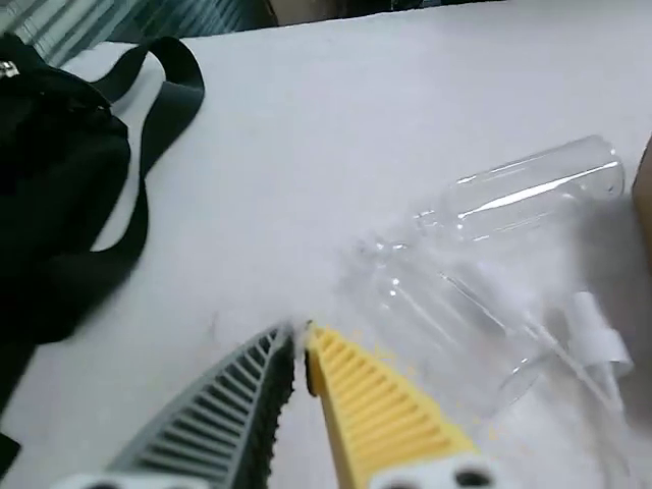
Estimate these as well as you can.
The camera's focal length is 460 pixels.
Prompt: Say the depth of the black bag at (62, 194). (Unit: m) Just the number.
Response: 0.312

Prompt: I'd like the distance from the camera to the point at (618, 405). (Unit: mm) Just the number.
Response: 206

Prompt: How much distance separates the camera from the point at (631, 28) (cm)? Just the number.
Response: 33.0

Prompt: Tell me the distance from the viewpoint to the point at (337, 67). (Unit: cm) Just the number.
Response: 36.8

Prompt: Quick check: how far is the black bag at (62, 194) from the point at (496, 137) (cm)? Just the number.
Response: 29.0

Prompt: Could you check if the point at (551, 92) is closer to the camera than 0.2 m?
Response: No

